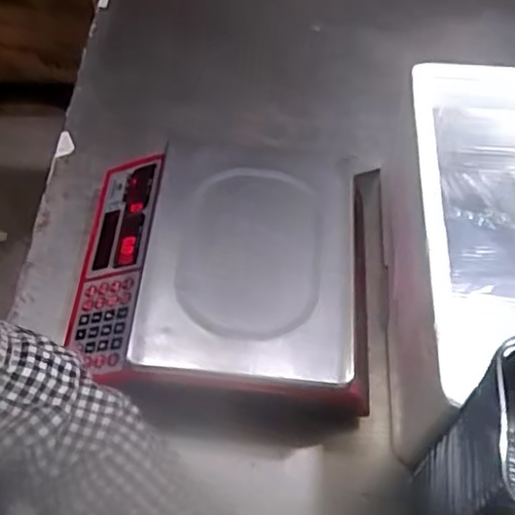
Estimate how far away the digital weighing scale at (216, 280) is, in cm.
72.5
